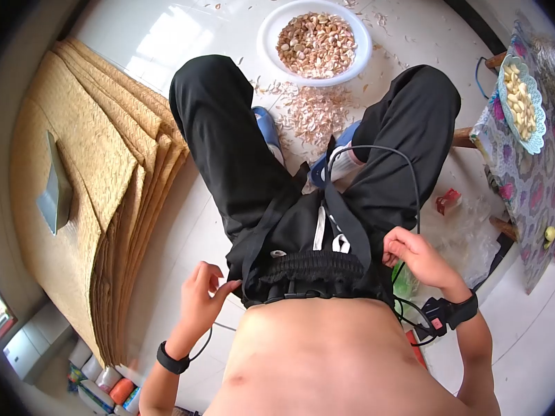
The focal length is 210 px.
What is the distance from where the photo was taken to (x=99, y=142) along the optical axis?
623mm

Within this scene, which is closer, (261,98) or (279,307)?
(279,307)

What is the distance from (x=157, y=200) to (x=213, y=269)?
544 millimetres

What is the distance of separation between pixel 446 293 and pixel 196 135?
0.446 meters

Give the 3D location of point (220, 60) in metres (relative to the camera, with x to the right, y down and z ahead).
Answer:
(-0.101, -0.253, 0.293)

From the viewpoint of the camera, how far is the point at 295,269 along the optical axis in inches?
10.62

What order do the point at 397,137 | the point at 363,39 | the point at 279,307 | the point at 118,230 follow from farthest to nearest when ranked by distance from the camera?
the point at 118,230, the point at 363,39, the point at 397,137, the point at 279,307

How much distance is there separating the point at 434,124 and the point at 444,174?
0.498 meters

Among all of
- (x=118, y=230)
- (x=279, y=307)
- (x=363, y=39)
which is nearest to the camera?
(x=279, y=307)

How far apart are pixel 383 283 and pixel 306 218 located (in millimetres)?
149

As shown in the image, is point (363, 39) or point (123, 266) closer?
point (363, 39)

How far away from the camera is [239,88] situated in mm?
325

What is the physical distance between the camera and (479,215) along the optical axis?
595 millimetres

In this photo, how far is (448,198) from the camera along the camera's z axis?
0.595 m

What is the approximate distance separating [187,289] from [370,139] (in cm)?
44.0

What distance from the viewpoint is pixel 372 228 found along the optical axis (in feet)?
1.000

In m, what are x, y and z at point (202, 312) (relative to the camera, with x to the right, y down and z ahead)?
(-0.106, 0.144, 0.257)

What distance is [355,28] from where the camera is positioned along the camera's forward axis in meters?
0.454

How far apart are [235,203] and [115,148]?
639 mm

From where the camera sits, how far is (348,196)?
0.369 metres

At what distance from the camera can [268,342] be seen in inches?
7.25

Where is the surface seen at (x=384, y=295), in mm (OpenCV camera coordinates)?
(147, 121, 248)

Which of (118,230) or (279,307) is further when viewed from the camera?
(118,230)
